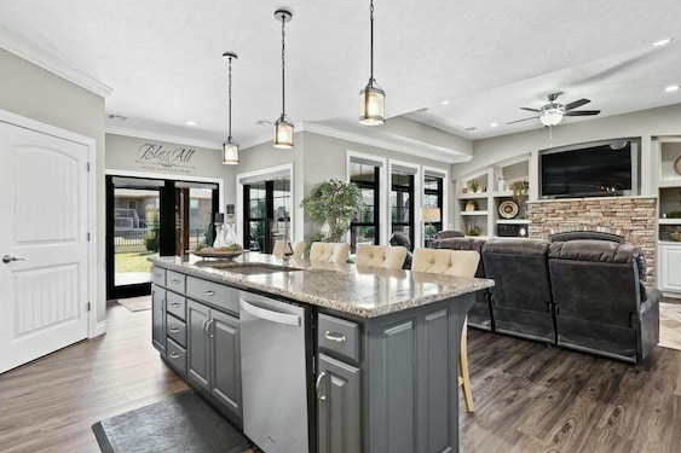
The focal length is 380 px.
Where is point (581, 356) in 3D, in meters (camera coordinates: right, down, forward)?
(2.12, 1.15, 3.21)

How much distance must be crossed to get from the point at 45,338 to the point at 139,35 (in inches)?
112

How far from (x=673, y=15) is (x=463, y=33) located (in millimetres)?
1446

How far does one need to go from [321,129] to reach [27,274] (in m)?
3.98

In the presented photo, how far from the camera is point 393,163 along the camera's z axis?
717 cm

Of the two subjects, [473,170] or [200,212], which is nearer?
[200,212]

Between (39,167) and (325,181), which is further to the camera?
(325,181)

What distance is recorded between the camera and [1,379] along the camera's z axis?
3089 mm

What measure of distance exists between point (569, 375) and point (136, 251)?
6.26 metres

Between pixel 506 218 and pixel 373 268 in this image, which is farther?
pixel 506 218

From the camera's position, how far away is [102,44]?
323cm

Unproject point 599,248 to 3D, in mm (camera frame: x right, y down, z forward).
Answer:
(2083, 175, 2922)

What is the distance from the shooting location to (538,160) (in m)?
7.23

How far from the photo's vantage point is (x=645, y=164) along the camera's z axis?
5.93m

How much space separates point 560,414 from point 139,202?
6.38 meters

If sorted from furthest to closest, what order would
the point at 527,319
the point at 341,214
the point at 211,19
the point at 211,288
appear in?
1. the point at 341,214
2. the point at 527,319
3. the point at 211,19
4. the point at 211,288

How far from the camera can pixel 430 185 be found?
8343 mm

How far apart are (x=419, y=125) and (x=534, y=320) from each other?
4324mm

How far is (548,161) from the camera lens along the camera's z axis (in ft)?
23.3

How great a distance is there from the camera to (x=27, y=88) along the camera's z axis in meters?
3.41

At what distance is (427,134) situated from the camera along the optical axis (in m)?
7.00

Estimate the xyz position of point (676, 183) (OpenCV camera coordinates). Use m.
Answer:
(5.35, -0.69, 5.71)

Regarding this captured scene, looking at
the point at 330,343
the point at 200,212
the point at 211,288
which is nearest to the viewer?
the point at 330,343
